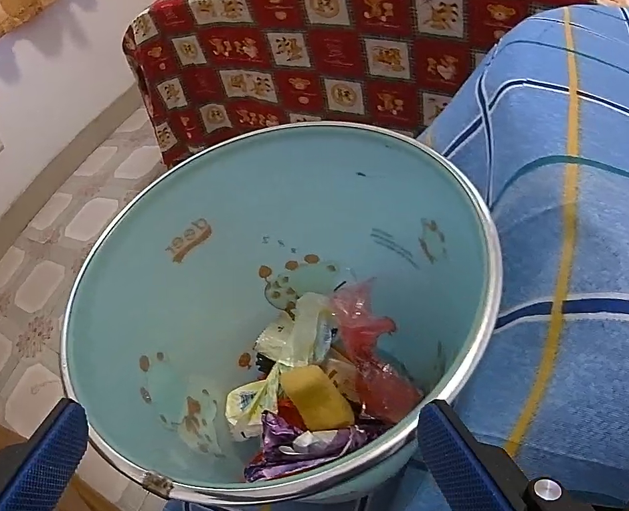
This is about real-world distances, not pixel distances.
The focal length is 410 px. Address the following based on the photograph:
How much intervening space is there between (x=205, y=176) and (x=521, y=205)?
0.640 ft

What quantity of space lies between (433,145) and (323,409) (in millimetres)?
231

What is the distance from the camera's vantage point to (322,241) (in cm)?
32.3

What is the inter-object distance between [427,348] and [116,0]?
6.492 ft

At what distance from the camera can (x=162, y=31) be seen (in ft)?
2.597

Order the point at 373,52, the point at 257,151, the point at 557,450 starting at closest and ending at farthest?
the point at 557,450, the point at 257,151, the point at 373,52

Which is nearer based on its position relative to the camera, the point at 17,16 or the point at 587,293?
the point at 587,293

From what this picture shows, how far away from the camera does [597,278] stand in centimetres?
14.3

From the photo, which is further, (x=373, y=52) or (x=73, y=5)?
(x=73, y=5)

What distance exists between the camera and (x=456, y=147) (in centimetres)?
30.0

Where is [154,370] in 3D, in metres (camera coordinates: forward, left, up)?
(0.253, 0.106, -0.077)

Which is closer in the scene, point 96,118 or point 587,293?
point 587,293

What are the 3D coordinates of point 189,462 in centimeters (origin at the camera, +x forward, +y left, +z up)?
(21.7, 7.2, -12.4)

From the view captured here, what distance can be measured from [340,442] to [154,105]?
0.963 m

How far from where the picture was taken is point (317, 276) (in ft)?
1.148

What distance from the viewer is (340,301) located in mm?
308

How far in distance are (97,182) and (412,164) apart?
1.486 metres

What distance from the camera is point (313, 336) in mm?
303

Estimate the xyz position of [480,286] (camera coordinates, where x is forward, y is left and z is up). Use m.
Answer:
(0.164, -0.070, -0.012)

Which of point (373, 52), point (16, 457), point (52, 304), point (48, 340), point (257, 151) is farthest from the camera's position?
point (52, 304)

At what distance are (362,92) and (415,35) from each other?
0.566 ft

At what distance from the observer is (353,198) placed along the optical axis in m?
0.281

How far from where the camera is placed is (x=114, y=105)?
1.641 metres
